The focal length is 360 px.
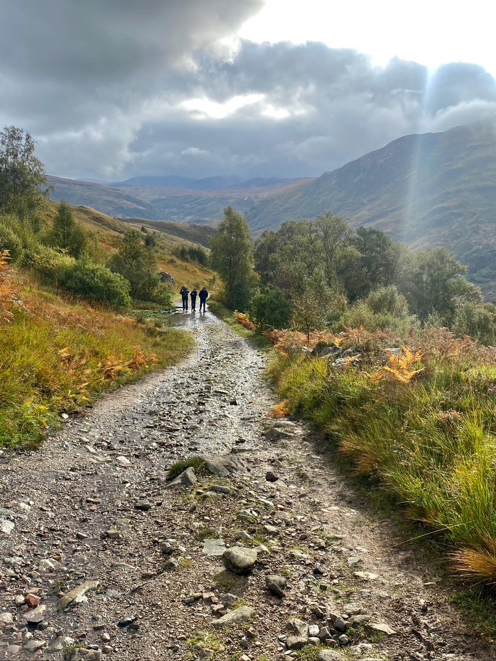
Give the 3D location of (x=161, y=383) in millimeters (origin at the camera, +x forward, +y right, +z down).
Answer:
(14148, -3391, 2070)

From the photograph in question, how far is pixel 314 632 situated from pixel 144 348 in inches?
597

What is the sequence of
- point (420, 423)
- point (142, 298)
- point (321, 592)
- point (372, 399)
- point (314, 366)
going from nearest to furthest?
point (321, 592) < point (420, 423) < point (372, 399) < point (314, 366) < point (142, 298)

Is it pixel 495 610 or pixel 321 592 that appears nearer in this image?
pixel 495 610

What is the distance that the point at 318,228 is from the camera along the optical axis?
65812mm

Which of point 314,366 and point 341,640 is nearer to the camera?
point 341,640

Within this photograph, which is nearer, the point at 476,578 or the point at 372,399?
the point at 476,578

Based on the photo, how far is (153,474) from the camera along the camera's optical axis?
23.1 ft

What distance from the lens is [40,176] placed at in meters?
55.3

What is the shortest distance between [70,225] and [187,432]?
138 ft

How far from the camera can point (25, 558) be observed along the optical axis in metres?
4.37

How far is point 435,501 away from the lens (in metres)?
4.83

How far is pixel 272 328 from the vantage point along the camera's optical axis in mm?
28328

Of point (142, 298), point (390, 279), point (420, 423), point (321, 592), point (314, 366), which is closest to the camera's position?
point (321, 592)

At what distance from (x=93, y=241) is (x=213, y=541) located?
56.6 meters

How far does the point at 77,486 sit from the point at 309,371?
850cm

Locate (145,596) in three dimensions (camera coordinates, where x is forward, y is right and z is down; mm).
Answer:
(3936, -1120, 2907)

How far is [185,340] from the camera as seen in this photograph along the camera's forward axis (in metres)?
22.8

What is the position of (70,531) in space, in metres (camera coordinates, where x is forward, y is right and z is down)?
(5.04, -2.49, 2.82)

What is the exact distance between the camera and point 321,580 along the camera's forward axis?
13.9 feet

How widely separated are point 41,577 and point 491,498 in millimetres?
5343

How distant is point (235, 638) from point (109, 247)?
2985 inches

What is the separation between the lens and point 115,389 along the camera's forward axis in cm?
1218
